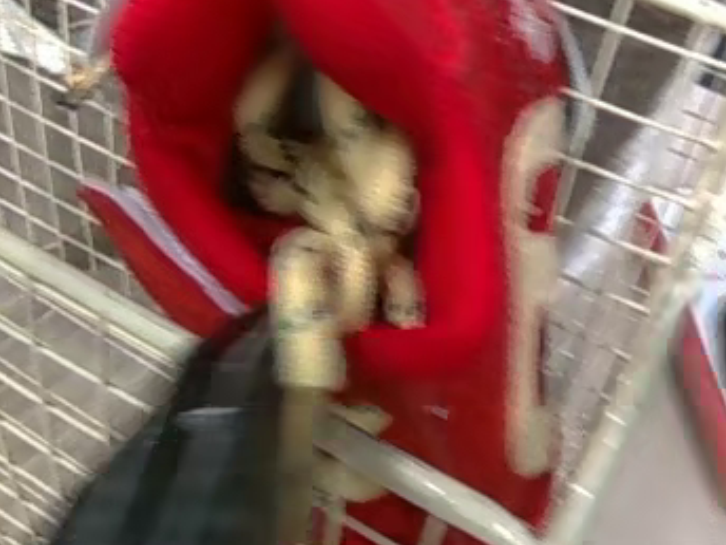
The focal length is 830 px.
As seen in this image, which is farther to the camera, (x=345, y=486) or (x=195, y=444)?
(x=345, y=486)

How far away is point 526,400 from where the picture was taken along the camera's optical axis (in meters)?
0.104

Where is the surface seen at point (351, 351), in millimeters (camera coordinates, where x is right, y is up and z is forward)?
(-1, -10, 100)

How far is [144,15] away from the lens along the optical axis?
0.314 feet

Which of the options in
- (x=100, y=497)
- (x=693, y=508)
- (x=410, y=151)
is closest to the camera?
(x=100, y=497)

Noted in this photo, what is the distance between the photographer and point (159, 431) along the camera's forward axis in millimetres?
77

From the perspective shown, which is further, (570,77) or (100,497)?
(570,77)

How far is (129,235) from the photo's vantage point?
0.119m

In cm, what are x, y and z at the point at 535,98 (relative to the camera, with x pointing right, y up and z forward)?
(2.3, 2.3, 10.6)

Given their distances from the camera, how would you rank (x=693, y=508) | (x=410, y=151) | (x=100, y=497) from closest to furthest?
(x=100, y=497)
(x=410, y=151)
(x=693, y=508)

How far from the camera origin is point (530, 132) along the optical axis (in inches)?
4.10

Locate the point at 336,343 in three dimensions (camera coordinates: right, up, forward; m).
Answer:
(-0.003, -0.008, 0.098)

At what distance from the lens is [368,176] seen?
0.100m

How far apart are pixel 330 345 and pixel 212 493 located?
0.094 ft

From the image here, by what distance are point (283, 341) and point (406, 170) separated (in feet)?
0.081

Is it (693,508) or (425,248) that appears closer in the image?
(425,248)

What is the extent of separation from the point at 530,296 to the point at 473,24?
3.5 centimetres

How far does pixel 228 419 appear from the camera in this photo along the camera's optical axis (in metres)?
0.075

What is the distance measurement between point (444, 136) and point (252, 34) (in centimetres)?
2.5

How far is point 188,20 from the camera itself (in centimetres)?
9.4

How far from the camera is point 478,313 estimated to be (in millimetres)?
93

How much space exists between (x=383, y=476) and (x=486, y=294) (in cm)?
2.8
